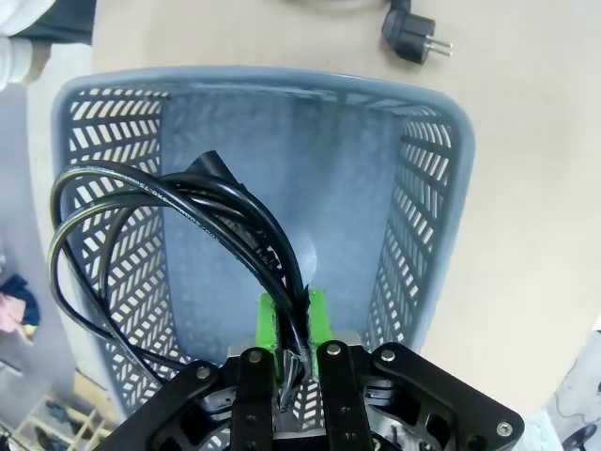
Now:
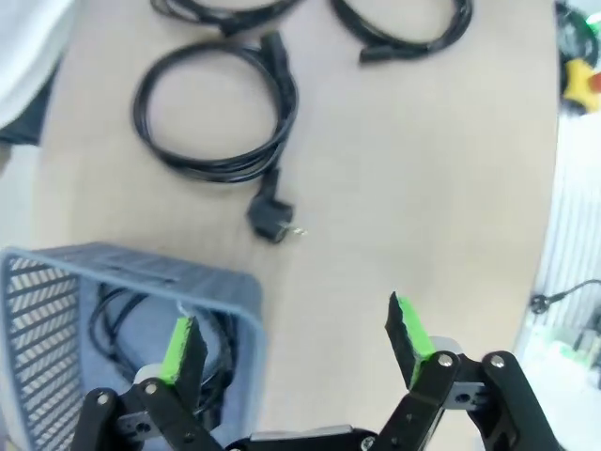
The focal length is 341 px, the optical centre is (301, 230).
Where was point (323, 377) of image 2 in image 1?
[468, 233]
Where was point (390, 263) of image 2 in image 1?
[534, 97]
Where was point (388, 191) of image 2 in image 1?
[524, 19]
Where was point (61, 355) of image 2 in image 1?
[145, 240]
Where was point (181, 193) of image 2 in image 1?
[293, 17]
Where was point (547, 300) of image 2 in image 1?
out of view
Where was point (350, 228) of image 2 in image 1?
[493, 55]
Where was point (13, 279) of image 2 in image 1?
[80, 132]
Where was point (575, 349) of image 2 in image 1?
out of view
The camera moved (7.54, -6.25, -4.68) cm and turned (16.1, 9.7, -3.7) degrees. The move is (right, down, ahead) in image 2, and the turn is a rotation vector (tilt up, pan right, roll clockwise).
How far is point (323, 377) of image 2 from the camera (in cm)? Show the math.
In image 1: (468, 233)
Lens distortion: too large to triangulate
Depth: about 33.8 cm
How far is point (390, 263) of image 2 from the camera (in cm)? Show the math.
In image 1: (534, 97)
Lens distortion: too large to triangulate
Depth: about 32.8 cm
